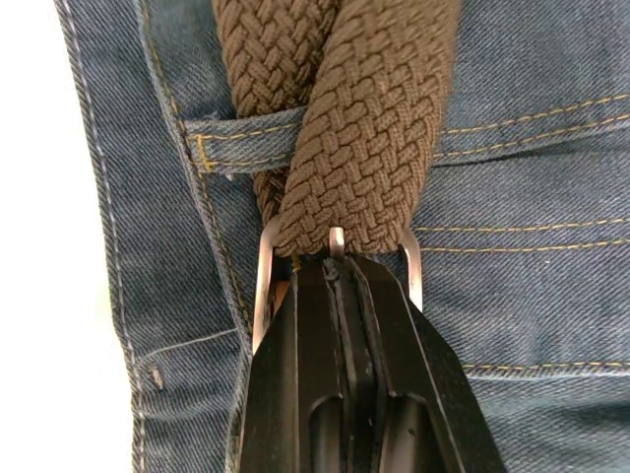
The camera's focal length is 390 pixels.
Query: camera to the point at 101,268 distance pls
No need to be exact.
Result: 110 mm or so.
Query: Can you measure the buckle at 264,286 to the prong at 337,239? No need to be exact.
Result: Around 20 mm, point to point.
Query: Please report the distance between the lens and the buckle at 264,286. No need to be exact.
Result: That's 89 mm.
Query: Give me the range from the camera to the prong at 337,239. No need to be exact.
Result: Around 84 mm.
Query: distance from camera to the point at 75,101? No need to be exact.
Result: Looks like 109 mm.
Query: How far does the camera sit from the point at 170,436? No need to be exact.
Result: 101 mm, roughly.
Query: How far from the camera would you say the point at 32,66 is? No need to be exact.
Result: Looks like 109 mm.
